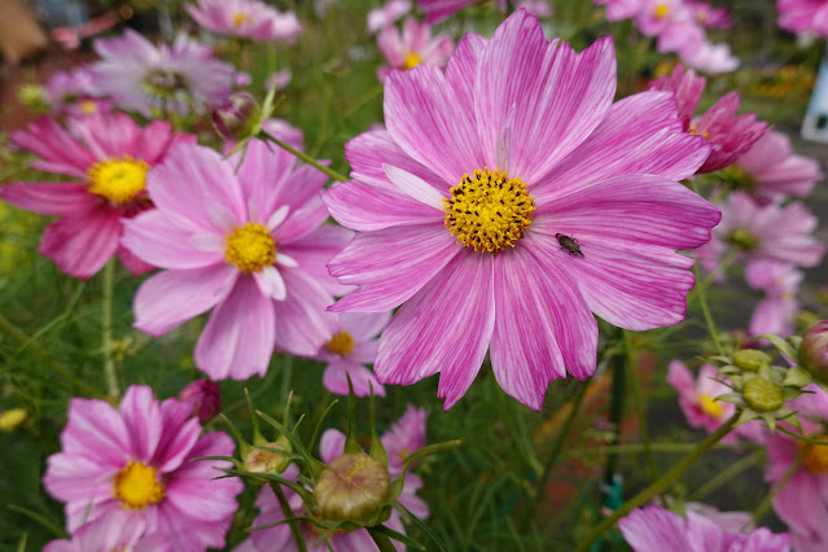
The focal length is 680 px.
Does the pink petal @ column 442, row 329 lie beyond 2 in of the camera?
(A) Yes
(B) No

(A) Yes

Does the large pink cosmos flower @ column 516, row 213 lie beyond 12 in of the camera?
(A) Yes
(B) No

(B) No

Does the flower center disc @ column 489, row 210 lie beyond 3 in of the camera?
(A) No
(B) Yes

(B) Yes

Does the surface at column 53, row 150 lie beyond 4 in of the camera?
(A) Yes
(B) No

(A) Yes

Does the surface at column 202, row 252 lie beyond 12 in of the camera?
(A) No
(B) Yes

(A) No

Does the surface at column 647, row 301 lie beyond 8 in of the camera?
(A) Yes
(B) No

(B) No

